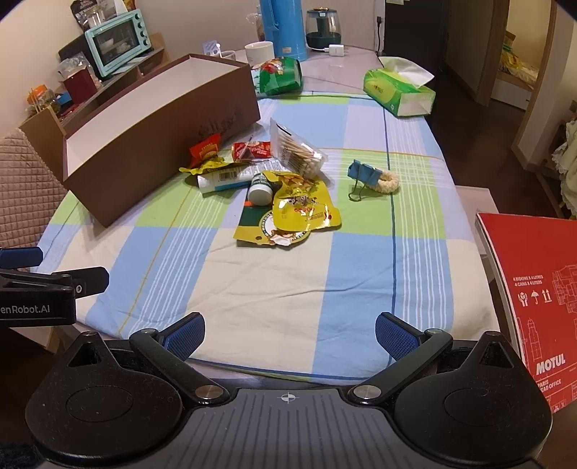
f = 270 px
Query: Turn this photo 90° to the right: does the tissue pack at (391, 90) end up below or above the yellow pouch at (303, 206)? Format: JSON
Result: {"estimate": "below"}
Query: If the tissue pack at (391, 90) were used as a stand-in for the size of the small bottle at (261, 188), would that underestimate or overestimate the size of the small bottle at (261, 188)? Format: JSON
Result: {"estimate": "overestimate"}
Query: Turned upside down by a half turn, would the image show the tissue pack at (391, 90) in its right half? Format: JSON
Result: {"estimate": "no"}
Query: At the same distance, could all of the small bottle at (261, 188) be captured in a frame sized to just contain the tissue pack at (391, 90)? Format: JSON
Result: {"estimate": "yes"}
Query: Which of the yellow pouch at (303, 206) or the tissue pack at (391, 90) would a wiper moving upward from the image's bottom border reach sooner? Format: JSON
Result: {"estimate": "the yellow pouch"}
